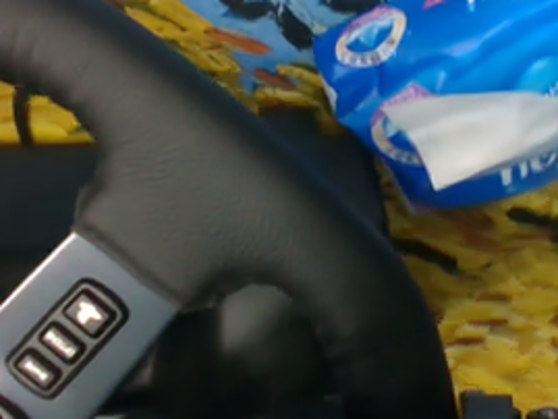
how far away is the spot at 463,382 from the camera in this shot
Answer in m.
Around 0.557 m.
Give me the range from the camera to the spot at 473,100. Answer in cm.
Around 29.7 cm.
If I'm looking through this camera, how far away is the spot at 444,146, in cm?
Around 31.6 cm.
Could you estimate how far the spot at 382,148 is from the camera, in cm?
Around 32.4 cm.
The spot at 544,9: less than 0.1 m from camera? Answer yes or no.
No.
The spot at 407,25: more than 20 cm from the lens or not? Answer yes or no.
Yes.
